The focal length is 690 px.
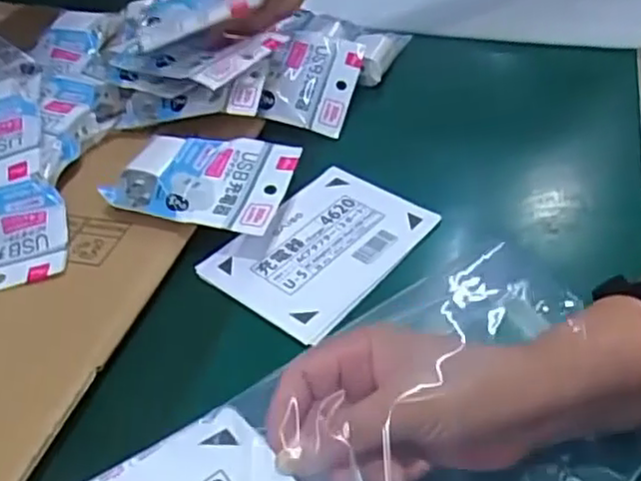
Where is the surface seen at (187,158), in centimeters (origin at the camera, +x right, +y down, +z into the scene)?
(-10.2, -6.3, 52.6)

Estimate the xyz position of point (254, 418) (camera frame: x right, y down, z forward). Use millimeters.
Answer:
(-34, 92, 354)

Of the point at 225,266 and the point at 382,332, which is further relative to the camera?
the point at 225,266

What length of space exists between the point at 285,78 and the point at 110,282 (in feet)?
0.815

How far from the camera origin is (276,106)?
0.596m

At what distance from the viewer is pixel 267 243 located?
0.498m

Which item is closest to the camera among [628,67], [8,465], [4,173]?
[8,465]

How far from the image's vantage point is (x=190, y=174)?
0.516 meters

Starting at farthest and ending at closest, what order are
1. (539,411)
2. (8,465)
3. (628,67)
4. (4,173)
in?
(628,67), (4,173), (8,465), (539,411)

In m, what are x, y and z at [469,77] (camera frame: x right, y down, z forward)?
(0.146, -0.160, 0.674)

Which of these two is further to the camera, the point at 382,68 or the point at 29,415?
the point at 382,68

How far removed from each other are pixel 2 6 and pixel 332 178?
56.0cm

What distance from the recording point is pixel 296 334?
436 mm

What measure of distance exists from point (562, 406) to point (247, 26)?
42.6cm

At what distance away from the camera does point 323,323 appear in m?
0.440

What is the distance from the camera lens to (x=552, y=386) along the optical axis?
0.310m

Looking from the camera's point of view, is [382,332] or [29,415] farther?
[29,415]

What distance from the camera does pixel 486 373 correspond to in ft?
1.024

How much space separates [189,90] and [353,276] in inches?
8.78

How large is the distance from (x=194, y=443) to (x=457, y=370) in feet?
0.404

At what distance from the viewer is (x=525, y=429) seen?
31.0 cm

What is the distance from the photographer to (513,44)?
69.4 cm

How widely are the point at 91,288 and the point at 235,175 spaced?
0.131 m
